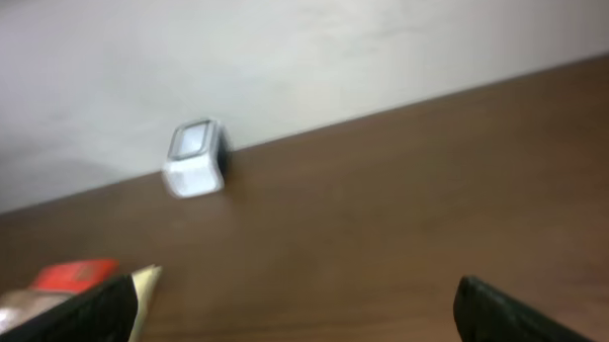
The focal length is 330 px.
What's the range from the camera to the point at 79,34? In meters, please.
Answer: Roughly 0.552 m.
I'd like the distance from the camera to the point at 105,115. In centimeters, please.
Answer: Approximately 63.8 cm.
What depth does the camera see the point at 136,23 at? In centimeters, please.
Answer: I'd estimate 53.7 cm.
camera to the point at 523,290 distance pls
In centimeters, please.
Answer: It's 26.7 cm away.
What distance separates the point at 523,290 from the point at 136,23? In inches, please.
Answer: approx 24.9 in
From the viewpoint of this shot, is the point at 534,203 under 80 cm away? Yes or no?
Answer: Yes
